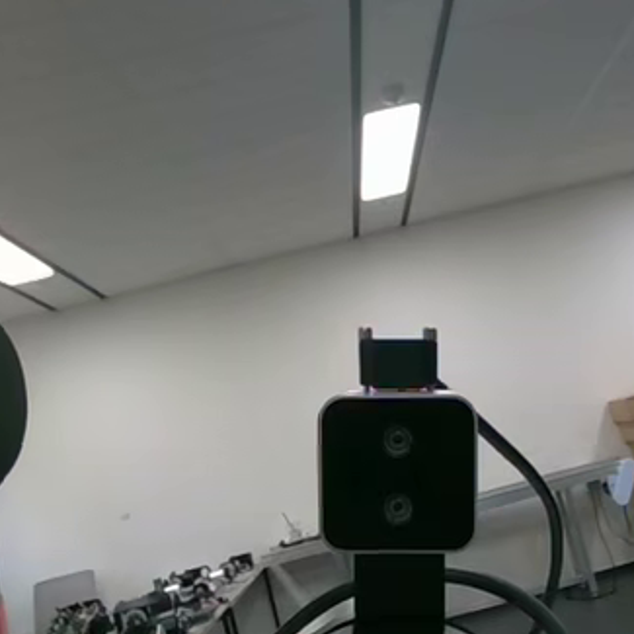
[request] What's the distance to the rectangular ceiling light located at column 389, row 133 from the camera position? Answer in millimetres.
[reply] roughly 3894 mm
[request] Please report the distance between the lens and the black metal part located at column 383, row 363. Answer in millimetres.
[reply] roughly 213 mm
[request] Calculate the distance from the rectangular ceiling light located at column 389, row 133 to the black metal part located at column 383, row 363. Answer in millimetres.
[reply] roughly 3894 mm
